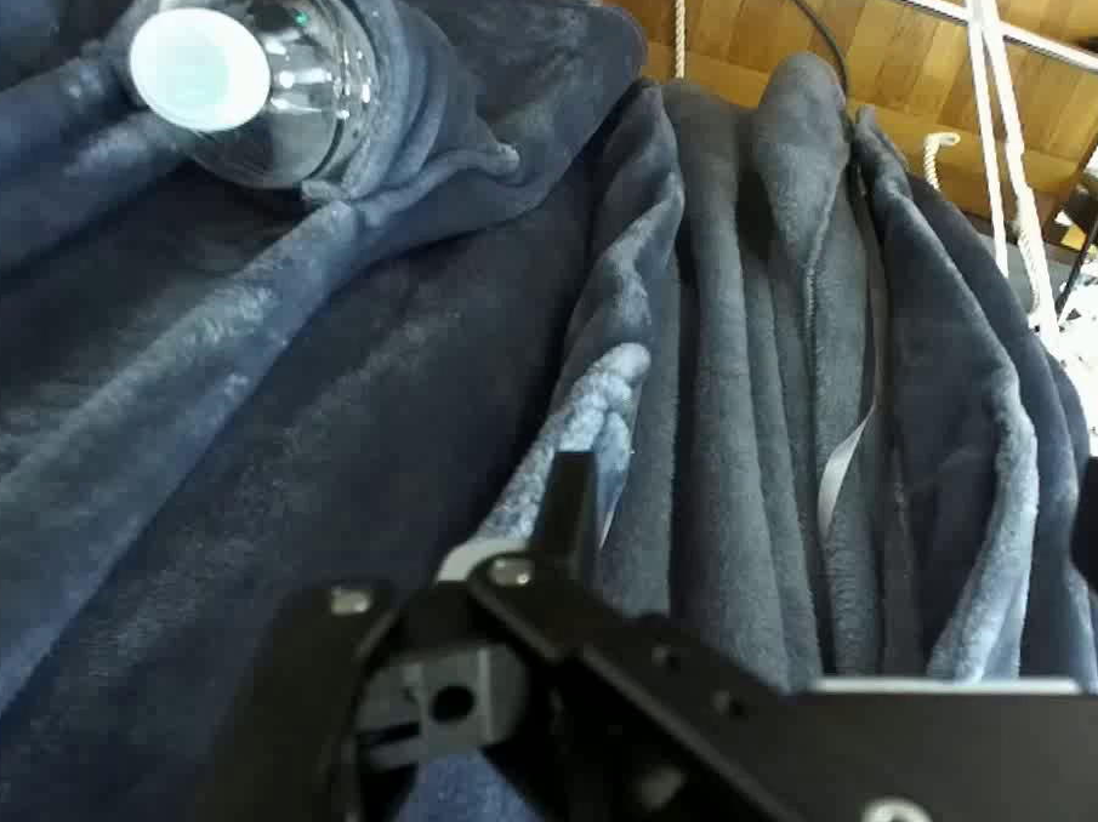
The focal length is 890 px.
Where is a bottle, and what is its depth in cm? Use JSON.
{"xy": [249, 44], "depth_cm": 21.8}
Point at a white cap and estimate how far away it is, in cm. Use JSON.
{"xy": [200, 72], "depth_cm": 21.5}
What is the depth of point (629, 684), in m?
0.087
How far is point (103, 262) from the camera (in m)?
0.242
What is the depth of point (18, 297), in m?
0.223
